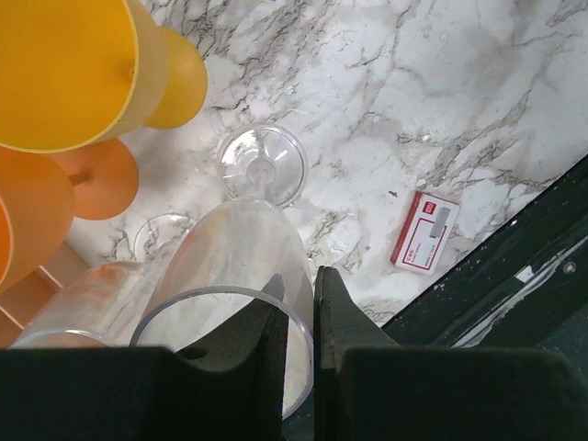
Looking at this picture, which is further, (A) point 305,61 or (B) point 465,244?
(B) point 465,244

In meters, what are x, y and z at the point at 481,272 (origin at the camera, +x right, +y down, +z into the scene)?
(0.178, 0.049, 0.363)

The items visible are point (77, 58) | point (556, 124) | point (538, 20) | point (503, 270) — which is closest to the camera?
point (77, 58)

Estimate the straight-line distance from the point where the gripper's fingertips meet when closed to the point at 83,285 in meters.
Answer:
0.125

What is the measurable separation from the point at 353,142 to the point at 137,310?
21.1 centimetres

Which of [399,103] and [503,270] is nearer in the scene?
[399,103]

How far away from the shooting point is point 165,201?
0.340 metres

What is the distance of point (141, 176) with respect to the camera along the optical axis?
13.15 inches

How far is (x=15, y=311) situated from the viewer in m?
0.297

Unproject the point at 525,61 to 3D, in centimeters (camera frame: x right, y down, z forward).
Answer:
(19.2, -13.3, 31.6)

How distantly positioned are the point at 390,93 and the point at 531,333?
27.4cm

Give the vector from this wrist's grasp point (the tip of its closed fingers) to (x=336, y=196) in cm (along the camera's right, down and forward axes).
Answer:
(3.3, -4.1, 19.3)

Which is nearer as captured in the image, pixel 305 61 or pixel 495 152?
pixel 305 61

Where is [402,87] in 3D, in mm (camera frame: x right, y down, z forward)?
(89, -109, 320)

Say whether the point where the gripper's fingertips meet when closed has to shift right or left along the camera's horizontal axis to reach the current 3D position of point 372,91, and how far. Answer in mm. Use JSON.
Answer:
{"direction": "right", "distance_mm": 60}

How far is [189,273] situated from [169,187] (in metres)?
0.234

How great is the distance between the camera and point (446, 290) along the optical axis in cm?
36.7

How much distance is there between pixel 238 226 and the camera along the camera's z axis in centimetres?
14.3

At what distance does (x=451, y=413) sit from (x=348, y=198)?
0.317 metres

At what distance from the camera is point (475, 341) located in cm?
37.6

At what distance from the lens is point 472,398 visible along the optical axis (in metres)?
0.030

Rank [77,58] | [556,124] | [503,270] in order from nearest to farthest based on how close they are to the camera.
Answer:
[77,58] < [556,124] < [503,270]

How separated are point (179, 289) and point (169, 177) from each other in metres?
0.240

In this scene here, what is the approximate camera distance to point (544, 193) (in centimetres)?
34.7

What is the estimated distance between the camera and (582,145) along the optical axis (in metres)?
0.334

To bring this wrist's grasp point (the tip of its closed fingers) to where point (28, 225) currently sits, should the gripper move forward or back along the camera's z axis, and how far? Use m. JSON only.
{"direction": "forward", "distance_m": 0.035}
